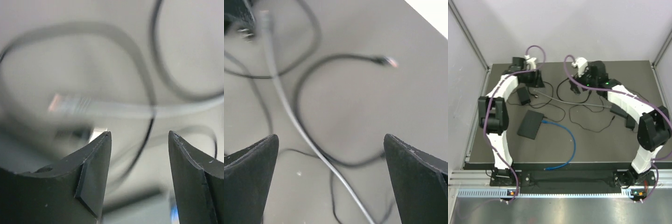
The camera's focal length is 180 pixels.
Left or right of the claw is the blurry gray plug at (66, 104)?
=> left
How far is the blurry gray plug at (66, 104) in front of your fingers, counting only the gripper's forward direction, in mm? Roughly is fine. Just the number.
=> 63
